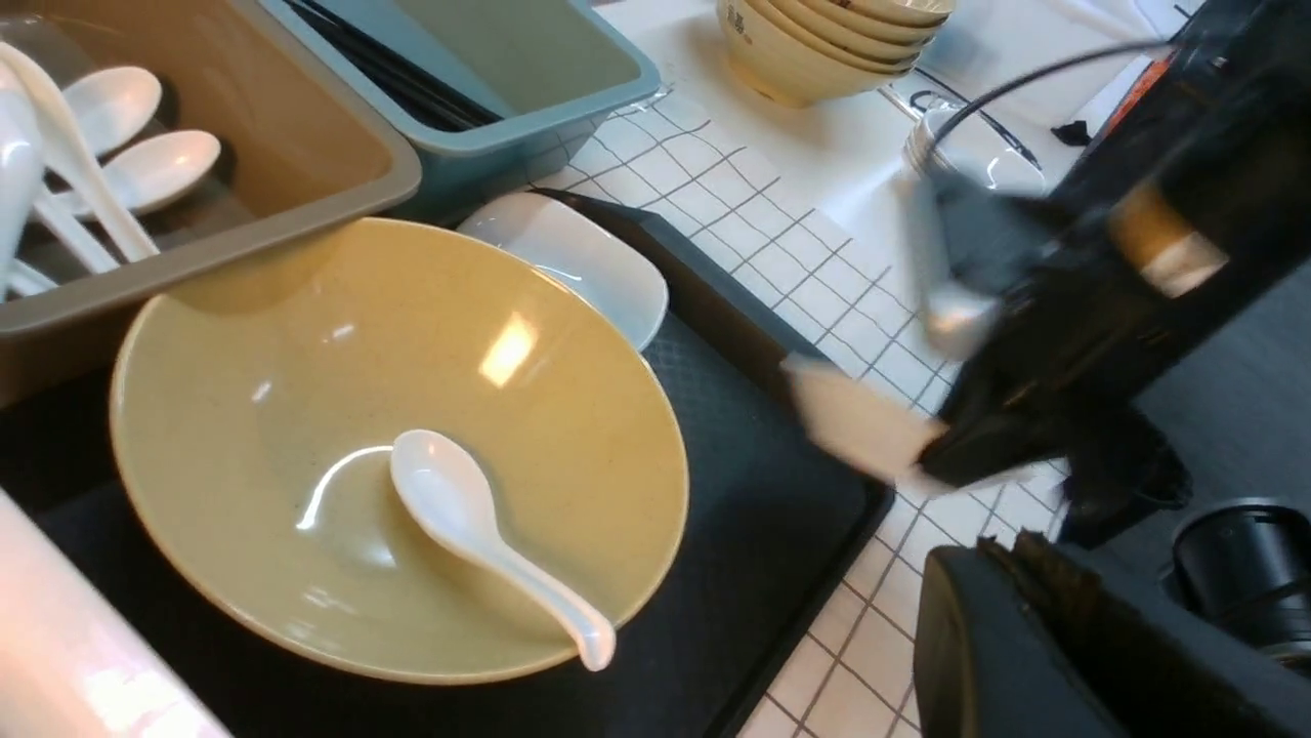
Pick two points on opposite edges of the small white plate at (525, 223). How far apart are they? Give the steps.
Actual size ≈ 12.5 cm
Edges: (489, 203), (663, 317)
Apparent size = √((663 - 489)² + (317 - 203)²) = 208 px
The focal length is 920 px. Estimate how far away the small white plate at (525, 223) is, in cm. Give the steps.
Depth = focal length · actual size / apparent size = 920 · 12.5 / 208 = 55.3 cm
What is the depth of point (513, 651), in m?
0.324
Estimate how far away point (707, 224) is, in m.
0.701
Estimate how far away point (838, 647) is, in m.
0.486
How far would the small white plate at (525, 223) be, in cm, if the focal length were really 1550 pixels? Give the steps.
Depth = focal length · actual size / apparent size = 1550 · 12.5 / 208 = 93.1 cm
